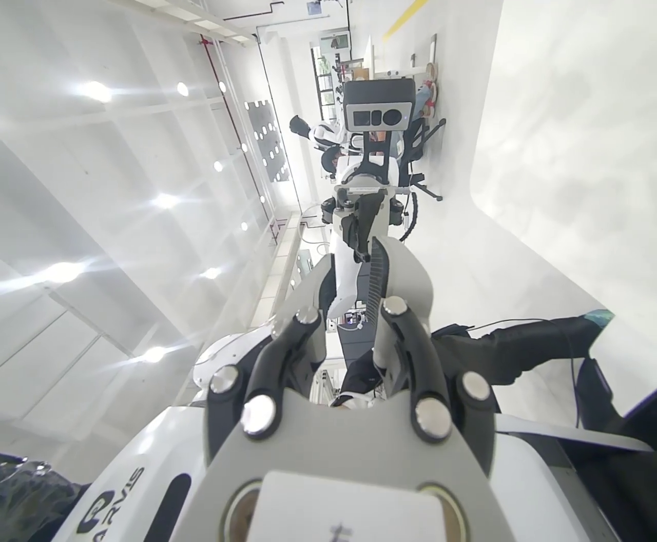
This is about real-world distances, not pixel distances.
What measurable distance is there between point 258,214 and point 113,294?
13.402 ft

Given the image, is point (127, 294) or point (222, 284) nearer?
point (127, 294)

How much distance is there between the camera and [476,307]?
6.114 ft

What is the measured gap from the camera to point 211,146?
531.8cm

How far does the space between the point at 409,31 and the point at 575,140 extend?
352.3 centimetres

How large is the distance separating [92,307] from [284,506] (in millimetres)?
4807

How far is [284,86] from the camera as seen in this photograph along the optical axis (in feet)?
19.449

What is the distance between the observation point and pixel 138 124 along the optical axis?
3811 mm

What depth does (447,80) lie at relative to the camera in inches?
78.65

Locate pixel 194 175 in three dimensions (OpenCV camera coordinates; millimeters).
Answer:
(-3228, -1633, 4782)

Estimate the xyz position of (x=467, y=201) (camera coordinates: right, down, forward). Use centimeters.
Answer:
(96.5, -41.8, 184.0)

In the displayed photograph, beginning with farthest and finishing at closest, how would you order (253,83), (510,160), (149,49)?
1. (253,83)
2. (149,49)
3. (510,160)

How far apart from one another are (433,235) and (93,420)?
5.047 metres

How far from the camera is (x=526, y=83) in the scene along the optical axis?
286 millimetres

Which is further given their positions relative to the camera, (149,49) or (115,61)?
(149,49)

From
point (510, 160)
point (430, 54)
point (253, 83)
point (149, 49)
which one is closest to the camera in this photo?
point (510, 160)

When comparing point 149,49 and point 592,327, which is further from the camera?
point 149,49

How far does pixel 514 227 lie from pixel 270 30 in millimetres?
7617

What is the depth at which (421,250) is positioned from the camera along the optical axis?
10.589 ft

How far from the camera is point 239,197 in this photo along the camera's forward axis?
6.078m

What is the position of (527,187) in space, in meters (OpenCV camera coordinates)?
(0.235, -0.088, 0.300)

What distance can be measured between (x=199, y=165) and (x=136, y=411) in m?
4.581

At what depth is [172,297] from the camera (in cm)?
411.7
